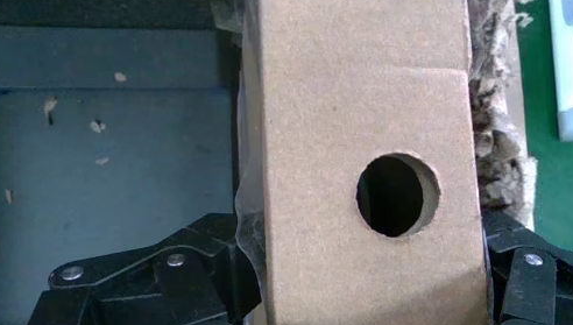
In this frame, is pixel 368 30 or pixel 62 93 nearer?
pixel 368 30

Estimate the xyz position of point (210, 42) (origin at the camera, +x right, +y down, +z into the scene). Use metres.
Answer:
(-0.052, -0.083, 0.360)

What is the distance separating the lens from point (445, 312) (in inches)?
4.40

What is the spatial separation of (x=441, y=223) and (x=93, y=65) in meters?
0.295

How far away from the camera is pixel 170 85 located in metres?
0.357

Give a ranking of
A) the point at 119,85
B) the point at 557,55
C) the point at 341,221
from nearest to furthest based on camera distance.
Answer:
the point at 341,221 → the point at 119,85 → the point at 557,55

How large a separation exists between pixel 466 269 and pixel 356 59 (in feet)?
0.178

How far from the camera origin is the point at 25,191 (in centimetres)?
35.8

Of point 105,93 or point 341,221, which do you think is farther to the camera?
point 105,93

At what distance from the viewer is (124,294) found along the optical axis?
107 millimetres

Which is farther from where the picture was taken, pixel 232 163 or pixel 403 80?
pixel 232 163

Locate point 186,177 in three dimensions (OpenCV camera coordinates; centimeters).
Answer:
(-7.0, 1.1, 37.2)

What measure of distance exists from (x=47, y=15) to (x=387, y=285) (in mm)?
286

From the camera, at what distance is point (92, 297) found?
0.342 feet

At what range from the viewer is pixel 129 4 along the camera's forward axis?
11.89 inches

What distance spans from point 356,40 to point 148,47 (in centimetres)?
26.5

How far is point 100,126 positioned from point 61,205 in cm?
6.0

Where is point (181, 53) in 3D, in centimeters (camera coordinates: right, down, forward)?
(-7.1, -7.5, 35.7)

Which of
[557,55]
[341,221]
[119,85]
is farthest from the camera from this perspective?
[557,55]

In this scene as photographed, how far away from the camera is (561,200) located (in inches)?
40.34

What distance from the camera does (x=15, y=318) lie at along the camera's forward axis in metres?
0.357

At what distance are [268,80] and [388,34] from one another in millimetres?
30

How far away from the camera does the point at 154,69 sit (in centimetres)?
35.5
